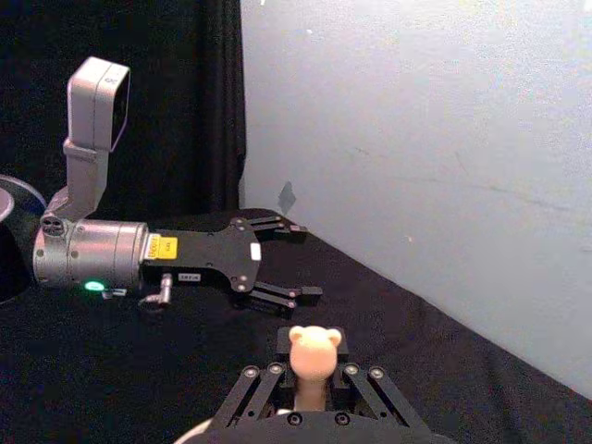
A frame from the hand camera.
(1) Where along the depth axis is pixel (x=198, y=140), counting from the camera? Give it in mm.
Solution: 917 millimetres
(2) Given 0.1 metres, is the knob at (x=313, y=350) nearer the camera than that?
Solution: No
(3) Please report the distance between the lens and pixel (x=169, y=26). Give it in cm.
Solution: 80.6 centimetres
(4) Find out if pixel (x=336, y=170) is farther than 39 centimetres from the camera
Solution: Yes
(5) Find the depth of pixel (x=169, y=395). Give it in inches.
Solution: 13.0 inches
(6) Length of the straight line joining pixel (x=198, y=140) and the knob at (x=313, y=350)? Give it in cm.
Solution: 86.3 centimetres
